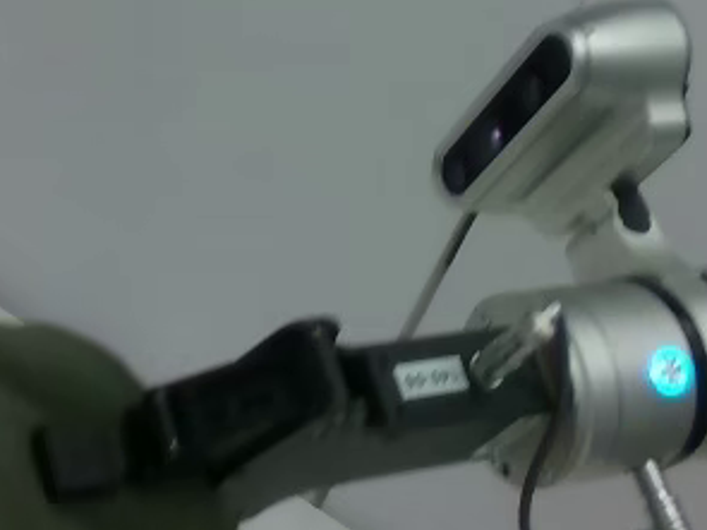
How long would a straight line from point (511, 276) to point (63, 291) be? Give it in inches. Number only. 11.4
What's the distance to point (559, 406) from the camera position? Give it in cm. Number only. 45.0
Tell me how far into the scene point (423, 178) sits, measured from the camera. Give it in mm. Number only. 866
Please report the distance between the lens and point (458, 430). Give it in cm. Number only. 44.2
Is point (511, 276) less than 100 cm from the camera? yes
